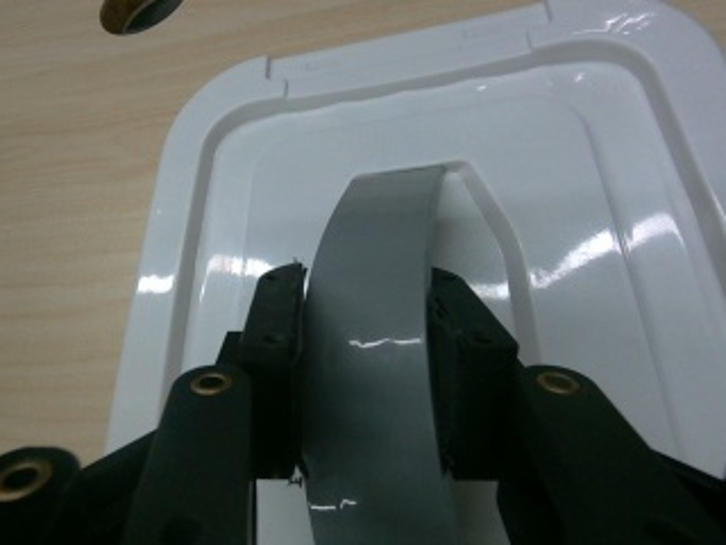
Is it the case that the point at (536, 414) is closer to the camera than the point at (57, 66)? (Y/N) Y
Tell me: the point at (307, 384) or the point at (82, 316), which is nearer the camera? The point at (307, 384)
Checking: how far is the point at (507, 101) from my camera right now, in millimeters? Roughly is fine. 161 mm
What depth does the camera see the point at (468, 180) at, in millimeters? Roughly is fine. 152 mm
